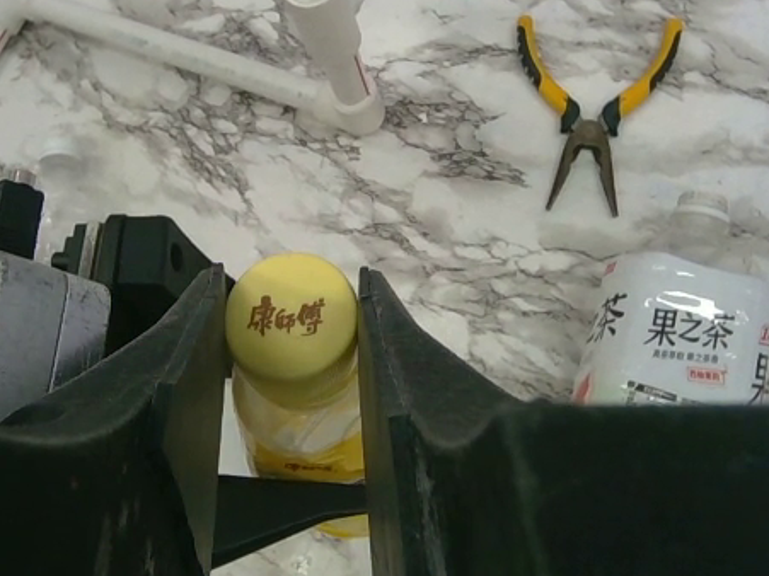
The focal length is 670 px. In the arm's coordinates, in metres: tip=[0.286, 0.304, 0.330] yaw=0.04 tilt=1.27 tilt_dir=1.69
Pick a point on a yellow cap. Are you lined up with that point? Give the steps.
Yellow cap: at (290, 321)
Going straight down, the gripper lands at: (299, 288)
Error right in the picture ~ 0.002 m
Error up in the picture ~ -0.010 m
Picture right, in the arm's axes = (cos(yaw), sin(yaw)) = (cos(0.04), sin(0.04)) = (0.999, 0.040)
Picture up, in the arm's axes = (-sin(yaw), cos(yaw)) = (-0.040, 0.999)
Move = error right * picture right + error up * picture up = 0.002 * (0.999, 0.040) + (-0.010) * (-0.040, 0.999) = (0.002, -0.010) m
Goal = tip + move = (0.286, 0.304) + (0.002, -0.010) = (0.288, 0.294) m
Distance to move = sqrt(0.002**2 + (-0.010)**2) = 0.010 m
Lined up (within 0.02 m)? 0.010 < 0.02, so yes
